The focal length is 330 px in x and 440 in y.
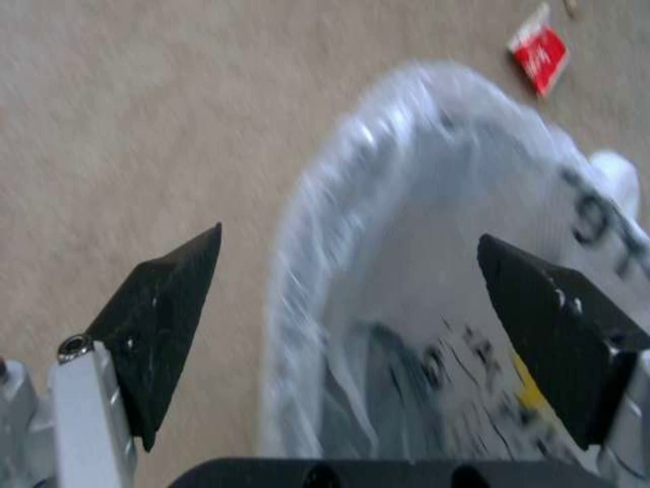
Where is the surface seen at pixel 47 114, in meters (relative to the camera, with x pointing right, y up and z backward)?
(-0.385, 0.139, -0.455)

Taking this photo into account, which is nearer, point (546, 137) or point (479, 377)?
point (546, 137)

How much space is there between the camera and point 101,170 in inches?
17.31

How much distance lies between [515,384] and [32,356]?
1.575 feet

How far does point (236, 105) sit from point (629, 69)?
2.804 feet

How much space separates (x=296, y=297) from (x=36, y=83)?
544 mm

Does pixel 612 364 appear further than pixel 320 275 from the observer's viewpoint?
No

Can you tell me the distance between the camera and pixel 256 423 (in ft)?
1.229

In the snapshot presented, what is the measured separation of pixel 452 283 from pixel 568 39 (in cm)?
71.3

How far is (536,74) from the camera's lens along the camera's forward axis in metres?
0.625

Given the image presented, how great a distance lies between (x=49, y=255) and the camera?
39.2 centimetres

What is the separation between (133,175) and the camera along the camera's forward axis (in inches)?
17.42

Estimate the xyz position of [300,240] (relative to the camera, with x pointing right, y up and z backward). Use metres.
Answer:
(-0.011, 0.002, -0.158)

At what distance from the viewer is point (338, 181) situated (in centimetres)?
17.0

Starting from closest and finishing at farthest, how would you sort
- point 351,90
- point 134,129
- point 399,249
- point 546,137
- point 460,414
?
point 546,137 < point 399,249 < point 460,414 < point 134,129 < point 351,90

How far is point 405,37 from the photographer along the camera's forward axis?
0.638 m

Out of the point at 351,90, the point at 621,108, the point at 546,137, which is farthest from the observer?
the point at 621,108

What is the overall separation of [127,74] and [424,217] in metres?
0.478

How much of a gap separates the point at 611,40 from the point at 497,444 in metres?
0.856

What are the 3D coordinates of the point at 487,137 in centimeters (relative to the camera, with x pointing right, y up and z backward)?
(10.5, 5.3, -21.4)

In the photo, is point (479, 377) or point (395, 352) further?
point (395, 352)

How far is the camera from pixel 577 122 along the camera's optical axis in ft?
2.109

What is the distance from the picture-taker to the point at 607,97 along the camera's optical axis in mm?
685
